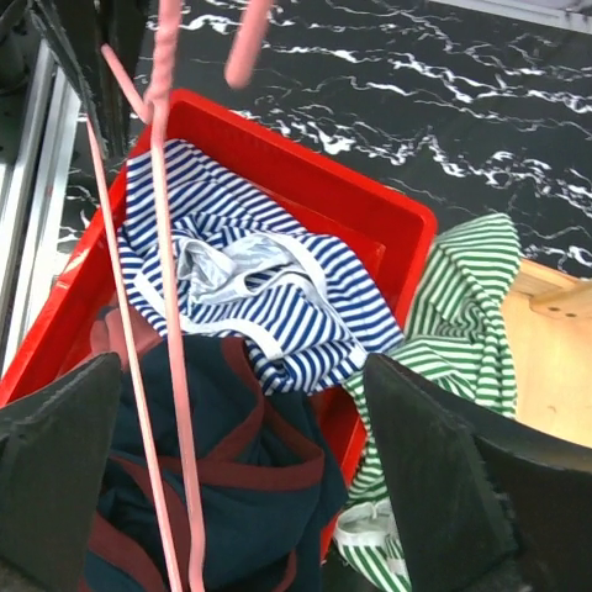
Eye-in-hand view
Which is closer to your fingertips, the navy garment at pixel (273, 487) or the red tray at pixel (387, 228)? the navy garment
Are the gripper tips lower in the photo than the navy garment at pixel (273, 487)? no
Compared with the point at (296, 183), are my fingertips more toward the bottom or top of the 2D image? bottom
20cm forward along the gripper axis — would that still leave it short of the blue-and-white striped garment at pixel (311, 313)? no
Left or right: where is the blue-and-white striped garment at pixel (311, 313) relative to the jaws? right
